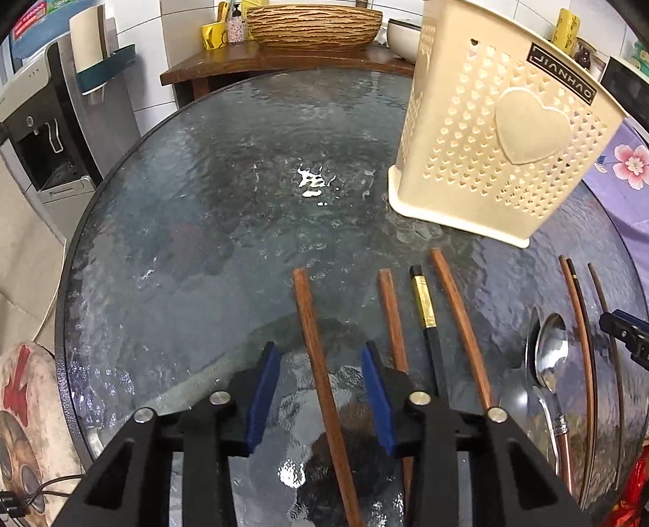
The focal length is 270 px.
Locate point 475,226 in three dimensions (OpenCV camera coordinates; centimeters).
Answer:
(11.9, -3.1, 18.5)

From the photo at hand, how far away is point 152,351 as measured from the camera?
12.2 cm

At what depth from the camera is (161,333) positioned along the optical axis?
128 mm

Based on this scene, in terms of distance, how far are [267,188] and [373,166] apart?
0.097m

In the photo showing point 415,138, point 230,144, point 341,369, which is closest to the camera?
point 341,369

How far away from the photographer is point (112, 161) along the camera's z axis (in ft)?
1.820

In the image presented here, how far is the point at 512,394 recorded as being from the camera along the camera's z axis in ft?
0.375

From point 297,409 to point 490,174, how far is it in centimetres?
18.2

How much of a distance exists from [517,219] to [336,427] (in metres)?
0.195

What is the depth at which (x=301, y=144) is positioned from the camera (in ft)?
0.792

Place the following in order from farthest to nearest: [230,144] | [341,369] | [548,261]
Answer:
[230,144] → [548,261] → [341,369]

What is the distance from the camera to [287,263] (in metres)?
0.161

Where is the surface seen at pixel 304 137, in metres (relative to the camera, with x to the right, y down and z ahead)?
(-0.020, -0.129, 0.249)

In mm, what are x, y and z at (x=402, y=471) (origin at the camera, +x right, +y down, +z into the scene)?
(39, 101, 96)

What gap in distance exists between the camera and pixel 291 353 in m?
0.130

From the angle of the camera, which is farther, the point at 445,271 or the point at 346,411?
the point at 445,271

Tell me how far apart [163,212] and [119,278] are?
0.208 ft

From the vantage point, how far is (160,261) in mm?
156

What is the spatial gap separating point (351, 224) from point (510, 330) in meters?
0.134

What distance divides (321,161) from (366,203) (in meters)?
0.063

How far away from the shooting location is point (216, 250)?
16.3cm

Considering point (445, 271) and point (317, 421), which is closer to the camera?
point (317, 421)

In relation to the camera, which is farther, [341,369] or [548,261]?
[548,261]
